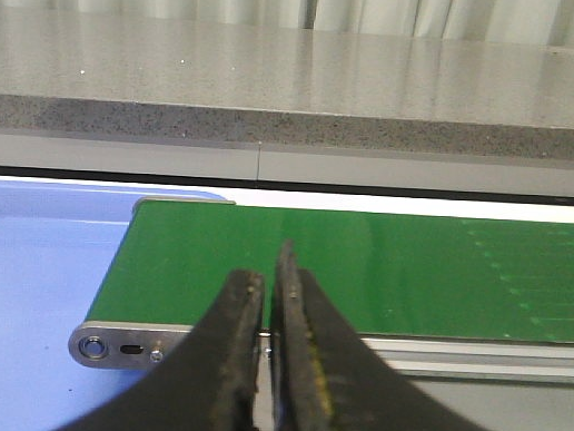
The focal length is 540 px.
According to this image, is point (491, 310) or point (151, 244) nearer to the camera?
point (491, 310)

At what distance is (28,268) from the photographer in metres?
0.451

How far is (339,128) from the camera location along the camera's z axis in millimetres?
597

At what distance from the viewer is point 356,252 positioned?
389mm

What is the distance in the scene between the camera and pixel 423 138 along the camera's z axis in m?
0.605

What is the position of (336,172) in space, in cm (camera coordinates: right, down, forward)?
(5.7, -5.0, 62.9)

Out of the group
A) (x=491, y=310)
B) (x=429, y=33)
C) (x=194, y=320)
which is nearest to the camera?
(x=194, y=320)

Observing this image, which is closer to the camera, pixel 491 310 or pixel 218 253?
pixel 491 310

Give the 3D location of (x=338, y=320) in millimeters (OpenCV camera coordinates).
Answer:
(9, 18, 94)

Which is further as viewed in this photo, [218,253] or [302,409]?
[218,253]

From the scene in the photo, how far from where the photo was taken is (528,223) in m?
0.449

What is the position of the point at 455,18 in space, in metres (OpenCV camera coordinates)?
(0.357, -0.417, 1.146)

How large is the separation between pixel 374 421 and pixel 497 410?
0.327 metres

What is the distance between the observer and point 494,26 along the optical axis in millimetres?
1160

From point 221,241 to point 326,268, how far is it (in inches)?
3.05

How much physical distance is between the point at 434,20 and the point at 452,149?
63.7cm

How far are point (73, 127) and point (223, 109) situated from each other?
0.165m

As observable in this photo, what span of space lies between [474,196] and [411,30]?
602 mm

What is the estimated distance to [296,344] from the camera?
0.285 feet

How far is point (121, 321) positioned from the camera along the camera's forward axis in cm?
30.1

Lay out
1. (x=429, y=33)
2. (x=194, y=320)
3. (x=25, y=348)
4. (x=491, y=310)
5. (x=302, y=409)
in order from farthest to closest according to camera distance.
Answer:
(x=429, y=33)
(x=25, y=348)
(x=491, y=310)
(x=194, y=320)
(x=302, y=409)

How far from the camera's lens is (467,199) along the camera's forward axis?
2.140 feet

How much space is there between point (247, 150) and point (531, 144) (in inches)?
12.43
